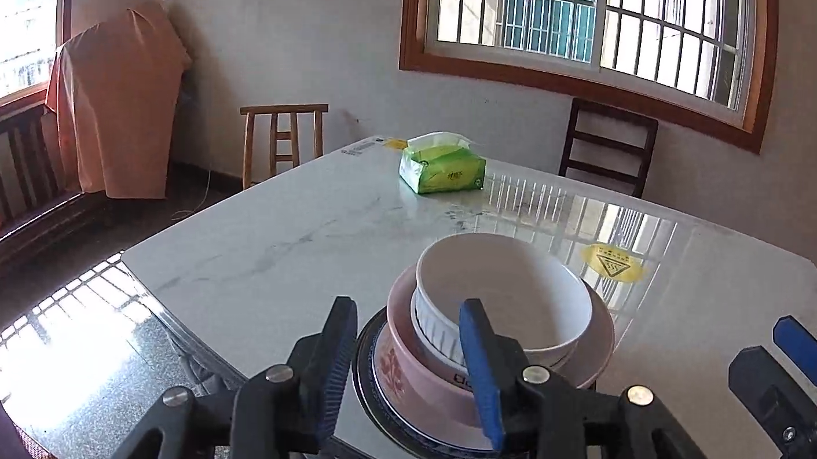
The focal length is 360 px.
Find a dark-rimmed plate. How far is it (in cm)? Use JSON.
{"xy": [372, 396], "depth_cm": 23.0}
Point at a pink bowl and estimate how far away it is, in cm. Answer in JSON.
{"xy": [425, 384], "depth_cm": 17.7}
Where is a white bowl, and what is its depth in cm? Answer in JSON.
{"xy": [505, 292], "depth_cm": 23.3}
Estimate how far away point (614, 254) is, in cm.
46.7
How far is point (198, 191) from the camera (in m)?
2.08
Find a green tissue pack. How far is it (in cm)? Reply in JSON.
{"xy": [445, 171], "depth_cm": 59.8}
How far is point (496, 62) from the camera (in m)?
1.22
